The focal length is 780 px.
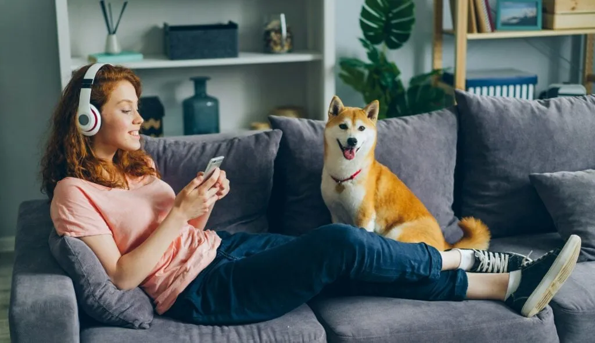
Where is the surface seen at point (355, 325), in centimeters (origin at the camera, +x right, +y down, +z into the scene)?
(14, 38, 191)

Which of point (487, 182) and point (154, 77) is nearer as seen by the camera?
point (487, 182)

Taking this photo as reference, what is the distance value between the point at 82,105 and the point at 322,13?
4.91ft

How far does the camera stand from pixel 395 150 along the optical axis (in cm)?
242

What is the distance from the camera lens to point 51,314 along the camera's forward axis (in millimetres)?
1726

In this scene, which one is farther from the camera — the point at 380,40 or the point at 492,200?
the point at 380,40

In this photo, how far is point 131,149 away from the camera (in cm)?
203

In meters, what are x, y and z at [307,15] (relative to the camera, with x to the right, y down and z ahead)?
(0.04, -0.70, 3.47)

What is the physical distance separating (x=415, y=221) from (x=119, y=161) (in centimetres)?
85

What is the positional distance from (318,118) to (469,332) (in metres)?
1.60

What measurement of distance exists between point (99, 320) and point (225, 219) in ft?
1.83

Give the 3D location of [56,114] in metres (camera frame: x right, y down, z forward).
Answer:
(-0.64, -0.15, 2.04)

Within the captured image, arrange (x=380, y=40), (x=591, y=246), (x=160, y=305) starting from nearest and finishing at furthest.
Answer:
(x=160, y=305) → (x=591, y=246) → (x=380, y=40)

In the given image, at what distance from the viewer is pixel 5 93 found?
3.33 metres

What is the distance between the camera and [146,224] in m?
1.99

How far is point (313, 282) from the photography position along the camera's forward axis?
1921mm

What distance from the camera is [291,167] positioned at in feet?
7.78

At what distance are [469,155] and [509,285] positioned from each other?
599 millimetres

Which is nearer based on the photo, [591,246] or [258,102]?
[591,246]

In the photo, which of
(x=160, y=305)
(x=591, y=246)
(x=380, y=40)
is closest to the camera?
(x=160, y=305)

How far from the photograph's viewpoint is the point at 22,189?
3445 mm

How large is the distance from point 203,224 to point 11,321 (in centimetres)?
62

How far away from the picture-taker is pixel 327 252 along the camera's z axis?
1913 millimetres
